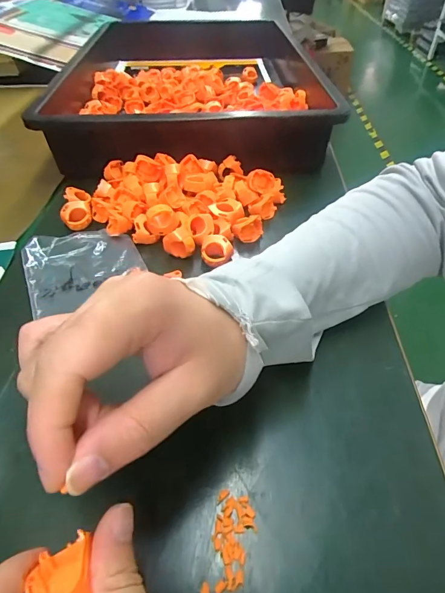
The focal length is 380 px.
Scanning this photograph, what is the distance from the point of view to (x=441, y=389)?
1.432 ft

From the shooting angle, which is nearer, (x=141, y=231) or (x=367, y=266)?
(x=367, y=266)

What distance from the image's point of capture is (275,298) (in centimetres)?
21.0

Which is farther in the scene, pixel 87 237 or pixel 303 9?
pixel 303 9

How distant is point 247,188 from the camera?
1.325ft

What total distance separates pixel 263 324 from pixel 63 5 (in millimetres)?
1200

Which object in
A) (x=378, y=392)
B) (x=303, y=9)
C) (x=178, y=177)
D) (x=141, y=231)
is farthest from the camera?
(x=303, y=9)

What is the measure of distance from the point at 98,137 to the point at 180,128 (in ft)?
0.304

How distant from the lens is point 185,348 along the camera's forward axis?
16.4 cm

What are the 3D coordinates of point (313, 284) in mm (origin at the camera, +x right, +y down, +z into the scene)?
(58, -8, 240)

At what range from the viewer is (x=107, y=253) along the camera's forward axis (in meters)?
0.360

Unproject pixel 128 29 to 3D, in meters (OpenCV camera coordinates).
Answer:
(-0.190, -0.540, 0.762)

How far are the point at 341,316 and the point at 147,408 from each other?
0.593 ft

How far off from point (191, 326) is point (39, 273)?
23.2 cm

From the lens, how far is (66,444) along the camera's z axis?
13.3cm

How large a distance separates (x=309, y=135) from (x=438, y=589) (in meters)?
0.420

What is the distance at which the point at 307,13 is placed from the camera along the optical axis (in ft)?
7.109

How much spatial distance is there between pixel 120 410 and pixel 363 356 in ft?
0.628

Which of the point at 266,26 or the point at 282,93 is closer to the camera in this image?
the point at 282,93

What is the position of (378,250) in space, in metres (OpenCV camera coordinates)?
(0.113, -0.033, 0.273)

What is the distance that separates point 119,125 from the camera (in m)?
0.413

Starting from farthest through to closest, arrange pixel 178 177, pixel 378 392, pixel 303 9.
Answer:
1. pixel 303 9
2. pixel 178 177
3. pixel 378 392

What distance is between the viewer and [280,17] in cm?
188.8
